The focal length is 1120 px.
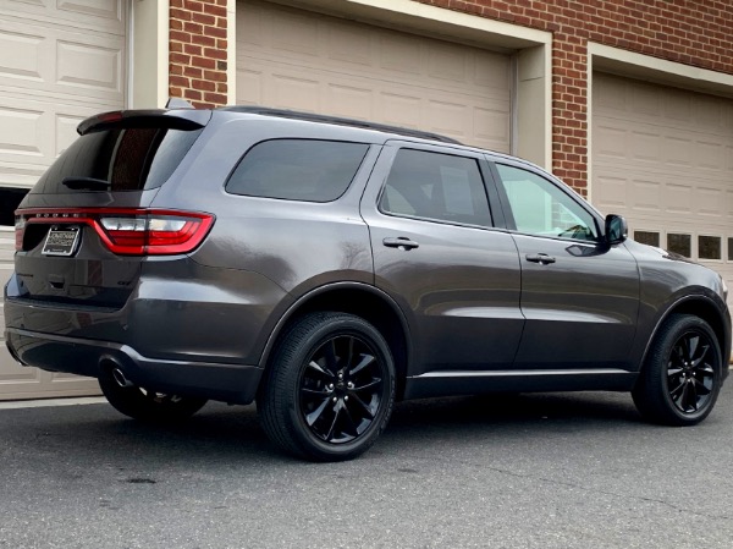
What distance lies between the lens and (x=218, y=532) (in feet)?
13.6

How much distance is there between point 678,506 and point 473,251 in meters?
1.91

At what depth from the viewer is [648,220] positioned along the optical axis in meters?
12.8

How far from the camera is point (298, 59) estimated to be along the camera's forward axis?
970cm

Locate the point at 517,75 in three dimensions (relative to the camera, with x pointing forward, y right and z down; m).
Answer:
(11.61, 1.57, -2.07)

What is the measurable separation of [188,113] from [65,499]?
1941 mm

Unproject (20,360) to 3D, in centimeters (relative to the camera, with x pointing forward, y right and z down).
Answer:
(572, -177, 44)

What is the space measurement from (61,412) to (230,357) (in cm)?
261

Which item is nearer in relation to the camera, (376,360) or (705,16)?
(376,360)

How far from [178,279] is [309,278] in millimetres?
664

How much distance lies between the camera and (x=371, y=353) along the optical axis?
5.69 m

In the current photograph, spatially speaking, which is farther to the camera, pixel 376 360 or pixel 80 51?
pixel 80 51

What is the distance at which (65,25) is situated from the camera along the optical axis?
8.38m

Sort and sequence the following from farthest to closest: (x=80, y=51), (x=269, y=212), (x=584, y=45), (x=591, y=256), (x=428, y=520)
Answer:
(x=584, y=45) → (x=80, y=51) → (x=591, y=256) → (x=269, y=212) → (x=428, y=520)

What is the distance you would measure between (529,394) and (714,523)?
4.37 metres

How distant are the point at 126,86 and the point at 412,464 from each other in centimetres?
438

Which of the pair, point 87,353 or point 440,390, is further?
point 440,390

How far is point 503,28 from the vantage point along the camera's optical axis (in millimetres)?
10984

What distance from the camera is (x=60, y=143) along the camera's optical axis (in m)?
8.34

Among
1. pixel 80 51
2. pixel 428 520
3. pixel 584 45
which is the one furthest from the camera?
pixel 584 45

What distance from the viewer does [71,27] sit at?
27.6ft

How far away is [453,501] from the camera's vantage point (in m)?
4.79

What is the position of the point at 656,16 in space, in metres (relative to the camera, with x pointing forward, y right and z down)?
(12.55, 3.26, -2.90)
